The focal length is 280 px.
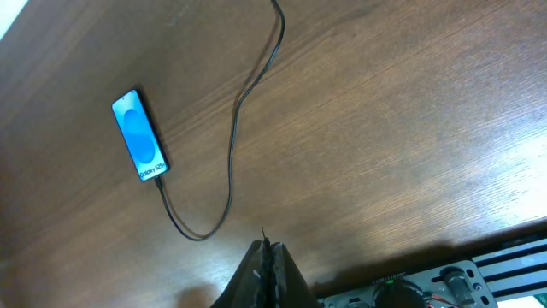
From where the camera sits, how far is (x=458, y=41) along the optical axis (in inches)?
12.33

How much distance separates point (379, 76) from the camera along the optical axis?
1.146ft

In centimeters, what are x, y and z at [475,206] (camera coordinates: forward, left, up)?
(33.2, -24.7, -6.4)

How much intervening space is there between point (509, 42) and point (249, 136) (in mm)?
333

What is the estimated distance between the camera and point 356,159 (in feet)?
1.232

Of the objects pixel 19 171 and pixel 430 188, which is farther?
pixel 19 171

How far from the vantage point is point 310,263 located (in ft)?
1.393

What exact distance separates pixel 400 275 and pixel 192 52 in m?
0.446

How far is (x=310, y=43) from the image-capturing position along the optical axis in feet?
1.226

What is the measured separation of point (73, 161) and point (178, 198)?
286mm

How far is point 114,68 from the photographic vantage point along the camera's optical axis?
0.512m

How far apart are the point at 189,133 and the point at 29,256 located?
630 millimetres

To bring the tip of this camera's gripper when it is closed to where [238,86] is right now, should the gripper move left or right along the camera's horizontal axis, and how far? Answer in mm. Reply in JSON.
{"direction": "left", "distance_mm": 50}

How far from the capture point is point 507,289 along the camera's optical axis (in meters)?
0.315

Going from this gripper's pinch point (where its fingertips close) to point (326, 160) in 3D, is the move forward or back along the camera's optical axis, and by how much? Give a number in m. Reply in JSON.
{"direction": "forward", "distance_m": 0.296}

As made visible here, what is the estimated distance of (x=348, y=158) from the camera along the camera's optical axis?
14.95 inches

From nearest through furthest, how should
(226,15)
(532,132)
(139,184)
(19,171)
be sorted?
(532,132)
(226,15)
(139,184)
(19,171)

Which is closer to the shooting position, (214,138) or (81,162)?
(214,138)

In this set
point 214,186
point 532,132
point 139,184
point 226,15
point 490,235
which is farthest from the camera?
point 139,184

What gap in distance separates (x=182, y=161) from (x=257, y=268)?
1.446ft

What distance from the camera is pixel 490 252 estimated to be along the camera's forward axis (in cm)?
32.0

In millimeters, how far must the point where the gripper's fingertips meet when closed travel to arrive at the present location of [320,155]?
308

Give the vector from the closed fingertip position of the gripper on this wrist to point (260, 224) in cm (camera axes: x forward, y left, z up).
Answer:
(35.2, 1.7, -8.0)

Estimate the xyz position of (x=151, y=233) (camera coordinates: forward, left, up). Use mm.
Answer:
(540, 233, -158)

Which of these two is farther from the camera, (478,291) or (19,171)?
(19,171)

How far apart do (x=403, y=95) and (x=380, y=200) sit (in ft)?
0.458

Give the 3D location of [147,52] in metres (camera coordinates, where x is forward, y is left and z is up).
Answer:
(0.478, 0.214, 0.174)
